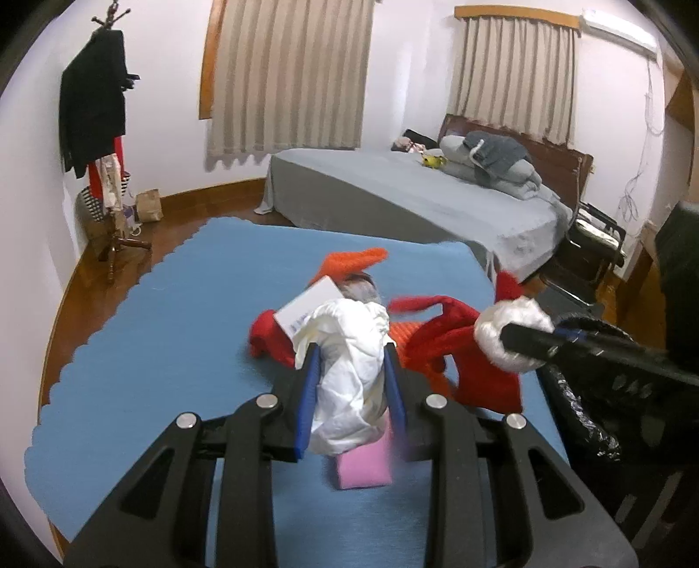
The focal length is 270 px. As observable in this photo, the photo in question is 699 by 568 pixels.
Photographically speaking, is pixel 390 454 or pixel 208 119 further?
pixel 208 119

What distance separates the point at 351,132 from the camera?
8.414ft

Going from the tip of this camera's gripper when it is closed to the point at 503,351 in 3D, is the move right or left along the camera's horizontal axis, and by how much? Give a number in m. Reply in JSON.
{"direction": "right", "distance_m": 0.092}

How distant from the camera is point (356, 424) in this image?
3.81 inches

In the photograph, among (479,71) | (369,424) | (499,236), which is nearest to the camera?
(369,424)

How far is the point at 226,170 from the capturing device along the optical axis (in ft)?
6.848

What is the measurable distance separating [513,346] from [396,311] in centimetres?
21.4

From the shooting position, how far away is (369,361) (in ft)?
0.352

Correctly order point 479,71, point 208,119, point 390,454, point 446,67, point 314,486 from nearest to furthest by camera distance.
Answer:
point 314,486
point 390,454
point 208,119
point 479,71
point 446,67

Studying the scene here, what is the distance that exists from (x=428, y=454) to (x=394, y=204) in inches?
40.46

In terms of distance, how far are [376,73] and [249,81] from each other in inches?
58.78

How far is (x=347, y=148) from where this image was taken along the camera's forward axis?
8.688 ft

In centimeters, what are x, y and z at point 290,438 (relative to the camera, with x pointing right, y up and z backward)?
(-1.7, -4.3, -6.6)

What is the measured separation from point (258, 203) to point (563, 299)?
2.500m

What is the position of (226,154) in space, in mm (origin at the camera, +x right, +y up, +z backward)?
(-1092, 1157, -1961)

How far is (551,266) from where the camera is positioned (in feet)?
5.675

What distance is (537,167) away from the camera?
6.533 feet

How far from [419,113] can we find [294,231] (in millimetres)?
3386

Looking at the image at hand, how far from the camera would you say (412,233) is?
973 mm

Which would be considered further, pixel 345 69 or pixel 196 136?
pixel 345 69

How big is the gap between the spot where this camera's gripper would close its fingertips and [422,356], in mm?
132

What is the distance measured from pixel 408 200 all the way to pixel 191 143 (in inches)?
76.96

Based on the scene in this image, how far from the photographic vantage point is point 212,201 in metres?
2.133

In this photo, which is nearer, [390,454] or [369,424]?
[369,424]

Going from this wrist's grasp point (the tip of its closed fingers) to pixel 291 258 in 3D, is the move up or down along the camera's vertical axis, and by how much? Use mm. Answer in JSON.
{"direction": "up", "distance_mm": 81}

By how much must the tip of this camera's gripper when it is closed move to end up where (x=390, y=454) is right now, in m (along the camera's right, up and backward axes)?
(0.032, -0.103, -0.058)

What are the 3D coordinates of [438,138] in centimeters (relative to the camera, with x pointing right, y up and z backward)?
(107.1, 183.3, -284.3)
